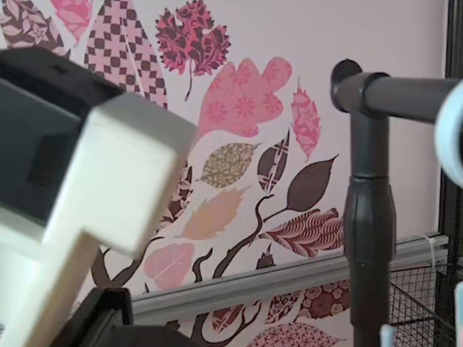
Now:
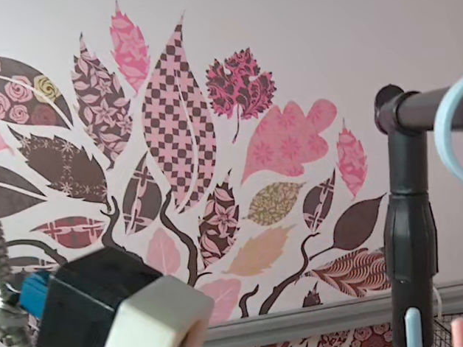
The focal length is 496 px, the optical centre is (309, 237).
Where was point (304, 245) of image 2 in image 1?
[258, 207]
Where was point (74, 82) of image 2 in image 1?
[3, 25]
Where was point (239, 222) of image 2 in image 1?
[193, 185]
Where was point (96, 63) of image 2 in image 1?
[29, 5]
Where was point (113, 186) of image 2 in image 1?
hidden
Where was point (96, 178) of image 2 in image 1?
hidden
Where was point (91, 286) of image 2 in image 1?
moved
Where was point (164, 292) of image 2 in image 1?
moved
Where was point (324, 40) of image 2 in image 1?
out of view
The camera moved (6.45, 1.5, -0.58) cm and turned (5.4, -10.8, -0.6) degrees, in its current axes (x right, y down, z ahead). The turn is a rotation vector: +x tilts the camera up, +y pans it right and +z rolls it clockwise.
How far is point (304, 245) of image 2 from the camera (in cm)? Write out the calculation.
Same point in image 1: (258, 207)
Lens distortion: small
With the camera's turn undone = (258, 207) rotated by (-5.4, 10.8, 0.6) degrees = (352, 254)
Parallax in x = 352 − 304 = 48 px
Pixels from centre = 352 − 309 = 43 px
Depth = (focal length × move right − pixels from centre × move ahead) ÷ parallax = (496 × 6.45 − 43 × (-0.58)) ÷ 48 = (3199.2 − (-24.94)) ÷ 48 = 3224.14 ÷ 48 = 67.2 cm
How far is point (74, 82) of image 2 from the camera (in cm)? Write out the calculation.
Same point in image 1: (3, 25)
Lens distortion: small, but non-square pixels can throw off triangulation
Depth ≈ 58.0 cm
